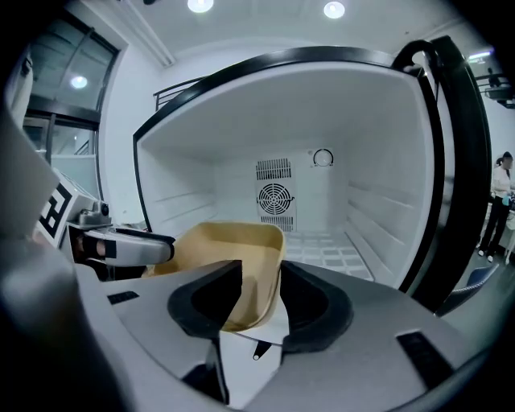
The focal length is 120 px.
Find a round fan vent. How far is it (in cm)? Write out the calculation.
Pixel: (274, 199)
Opposite edges: (263, 187), (286, 210)
Size in the image = √((286 - 263)² + (210 - 187)²) = 33 px
True size ≈ 8.4 cm
Distance from the camera = focal length × true size / size in the image = 120 × 8.4 / 33 = 30.5 cm
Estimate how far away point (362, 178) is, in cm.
16.9
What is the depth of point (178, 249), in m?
0.15
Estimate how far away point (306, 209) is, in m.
0.29
